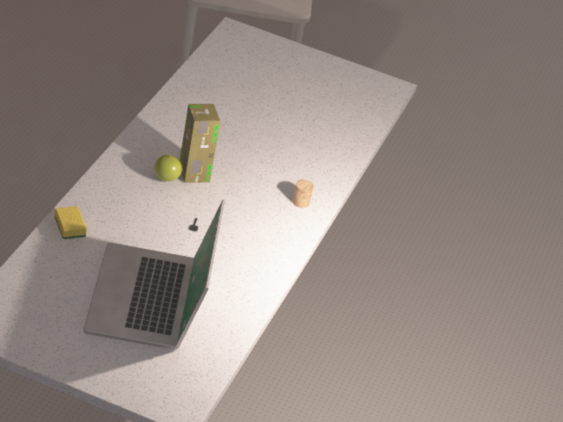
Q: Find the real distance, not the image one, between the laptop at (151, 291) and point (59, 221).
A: In the real scene, the laptop at (151, 291) and point (59, 221) are separated by 0.33 meters, point to point.
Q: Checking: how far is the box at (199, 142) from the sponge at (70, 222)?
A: The distance separating the box at (199, 142) and the sponge at (70, 222) is roughly 0.42 meters.
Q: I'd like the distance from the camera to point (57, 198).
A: From the lens, point (57, 198) is about 5.15 meters away.
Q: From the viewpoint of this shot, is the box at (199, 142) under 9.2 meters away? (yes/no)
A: Yes.
